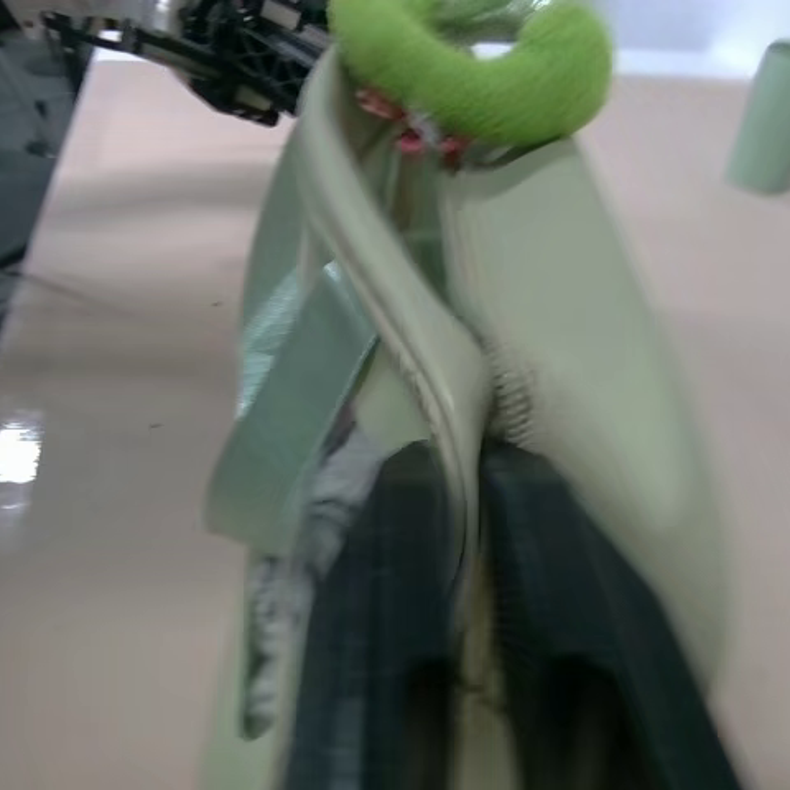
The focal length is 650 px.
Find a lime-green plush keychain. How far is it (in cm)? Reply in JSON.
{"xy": [535, 94], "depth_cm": 13.3}
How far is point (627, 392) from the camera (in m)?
0.106
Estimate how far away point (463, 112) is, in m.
0.135
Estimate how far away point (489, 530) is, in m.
0.076
